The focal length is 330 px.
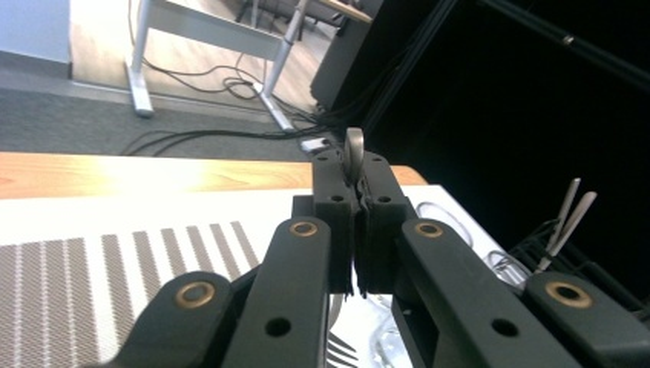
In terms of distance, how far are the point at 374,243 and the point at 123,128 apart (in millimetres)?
1544

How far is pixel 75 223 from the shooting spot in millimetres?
266

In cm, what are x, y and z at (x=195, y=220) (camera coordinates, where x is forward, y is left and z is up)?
(32.5, 12.6, -3.6)

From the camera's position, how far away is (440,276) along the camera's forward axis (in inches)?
2.42

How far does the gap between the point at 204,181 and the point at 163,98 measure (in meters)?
1.459

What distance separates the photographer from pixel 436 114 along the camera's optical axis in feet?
5.206

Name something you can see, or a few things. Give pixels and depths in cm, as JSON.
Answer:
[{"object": "metal handle", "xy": [353, 149], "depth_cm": 9.8}]

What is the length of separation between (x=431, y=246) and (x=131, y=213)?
29.9cm

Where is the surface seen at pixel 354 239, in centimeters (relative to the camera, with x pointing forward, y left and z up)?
(9.3, -0.9, -1.6)

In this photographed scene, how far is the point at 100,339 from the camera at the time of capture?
0.704 feet

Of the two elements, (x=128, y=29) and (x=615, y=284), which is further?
(x=128, y=29)

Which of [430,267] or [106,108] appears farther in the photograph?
[106,108]

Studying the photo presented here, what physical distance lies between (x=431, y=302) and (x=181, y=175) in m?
0.380

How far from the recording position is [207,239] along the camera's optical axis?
31.4 centimetres

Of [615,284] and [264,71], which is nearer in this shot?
[615,284]

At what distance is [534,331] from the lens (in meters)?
0.049

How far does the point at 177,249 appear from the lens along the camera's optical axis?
291 mm

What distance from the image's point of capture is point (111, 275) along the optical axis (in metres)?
0.248
